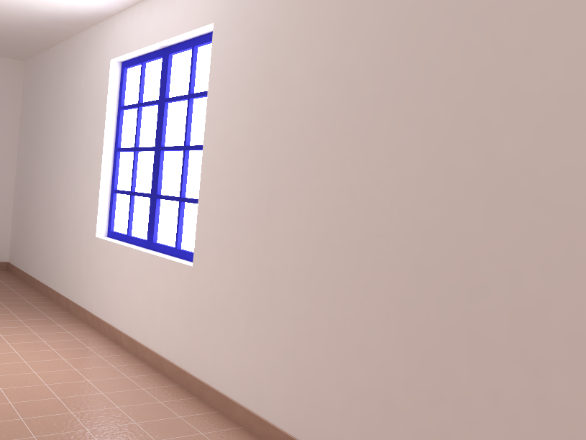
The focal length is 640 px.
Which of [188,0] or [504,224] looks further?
[188,0]

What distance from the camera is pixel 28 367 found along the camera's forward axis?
12.6 ft

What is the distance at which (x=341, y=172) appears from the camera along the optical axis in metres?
2.70

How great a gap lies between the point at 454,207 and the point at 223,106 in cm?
175

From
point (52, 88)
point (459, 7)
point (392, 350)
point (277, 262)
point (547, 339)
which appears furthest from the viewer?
point (52, 88)

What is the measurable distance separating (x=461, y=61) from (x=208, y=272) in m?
1.93

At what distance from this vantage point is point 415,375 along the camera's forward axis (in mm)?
2313

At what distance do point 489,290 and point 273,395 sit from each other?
1.33m

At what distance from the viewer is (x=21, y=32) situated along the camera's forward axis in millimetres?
5964

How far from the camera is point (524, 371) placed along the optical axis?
1.96 meters

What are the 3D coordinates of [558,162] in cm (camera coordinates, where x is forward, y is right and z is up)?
(190, 79, 17)

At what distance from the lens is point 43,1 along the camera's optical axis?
4.82m

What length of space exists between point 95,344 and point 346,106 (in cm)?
282

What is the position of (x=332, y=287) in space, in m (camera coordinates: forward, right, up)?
(2.71, 0.17, -0.29)

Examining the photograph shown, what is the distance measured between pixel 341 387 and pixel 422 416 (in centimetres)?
44

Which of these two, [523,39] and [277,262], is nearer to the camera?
[523,39]

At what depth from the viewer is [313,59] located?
290 centimetres

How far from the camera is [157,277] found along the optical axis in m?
4.13

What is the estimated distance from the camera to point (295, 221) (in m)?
2.94

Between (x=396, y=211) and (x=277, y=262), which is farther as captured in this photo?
(x=277, y=262)

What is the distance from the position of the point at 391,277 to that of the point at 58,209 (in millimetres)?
4437

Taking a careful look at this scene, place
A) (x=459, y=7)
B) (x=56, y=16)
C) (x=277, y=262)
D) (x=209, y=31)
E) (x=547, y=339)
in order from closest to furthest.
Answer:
(x=547, y=339) < (x=459, y=7) < (x=277, y=262) < (x=209, y=31) < (x=56, y=16)

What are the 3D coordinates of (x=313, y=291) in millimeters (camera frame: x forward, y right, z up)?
(2811, 91, -314)
